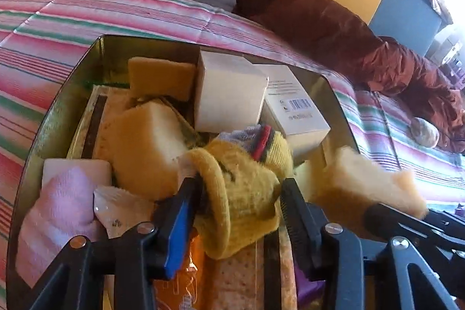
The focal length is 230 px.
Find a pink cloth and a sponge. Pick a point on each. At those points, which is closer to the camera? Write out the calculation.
Pink cloth: pixel (61, 215), depth ≈ 8.9 cm
Sponge: pixel (152, 76), depth ≈ 19.0 cm
Comparison: 8.9 < 19.0
Closer: pink cloth
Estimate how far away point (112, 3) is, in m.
0.329
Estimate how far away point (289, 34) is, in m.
0.389
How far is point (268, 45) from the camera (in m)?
0.370
